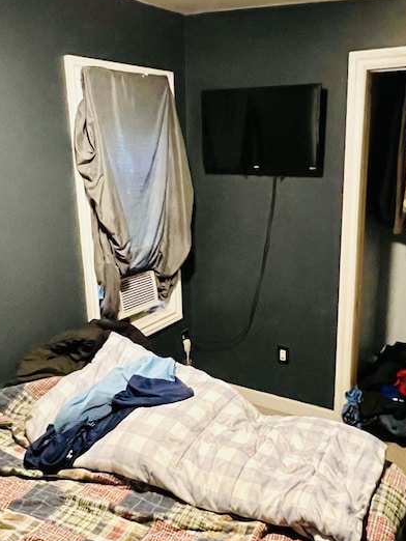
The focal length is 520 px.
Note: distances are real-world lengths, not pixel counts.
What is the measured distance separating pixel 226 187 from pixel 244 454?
6.67 ft

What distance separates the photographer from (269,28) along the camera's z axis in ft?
9.77

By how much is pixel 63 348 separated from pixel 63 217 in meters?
0.65

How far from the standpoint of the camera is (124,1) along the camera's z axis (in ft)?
9.17

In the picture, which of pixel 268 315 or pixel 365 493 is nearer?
pixel 365 493

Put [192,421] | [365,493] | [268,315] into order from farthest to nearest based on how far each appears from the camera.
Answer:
[268,315] → [192,421] → [365,493]

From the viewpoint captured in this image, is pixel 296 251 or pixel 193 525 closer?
pixel 193 525

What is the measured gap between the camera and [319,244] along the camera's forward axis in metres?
3.04

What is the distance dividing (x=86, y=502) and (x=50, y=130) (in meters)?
1.69

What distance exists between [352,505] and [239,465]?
1.12ft

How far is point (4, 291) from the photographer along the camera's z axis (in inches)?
92.7

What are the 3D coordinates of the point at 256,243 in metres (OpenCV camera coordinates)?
(0.33, -0.16, 3.26)

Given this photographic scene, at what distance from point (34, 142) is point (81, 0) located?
0.71m

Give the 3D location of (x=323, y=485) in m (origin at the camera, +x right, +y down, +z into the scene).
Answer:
(0.34, 0.61, 1.43)

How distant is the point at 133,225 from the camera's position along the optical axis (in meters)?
2.92

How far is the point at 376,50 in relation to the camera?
8.88 feet

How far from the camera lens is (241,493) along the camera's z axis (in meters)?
1.44

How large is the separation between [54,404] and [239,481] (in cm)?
84

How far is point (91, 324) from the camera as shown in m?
2.65

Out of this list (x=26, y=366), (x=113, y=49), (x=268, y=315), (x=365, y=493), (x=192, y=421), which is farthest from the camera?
(x=268, y=315)

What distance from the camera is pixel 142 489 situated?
1.61 m

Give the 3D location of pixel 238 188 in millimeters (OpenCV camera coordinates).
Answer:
(221, -498, 3255)

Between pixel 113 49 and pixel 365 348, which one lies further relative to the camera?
pixel 365 348
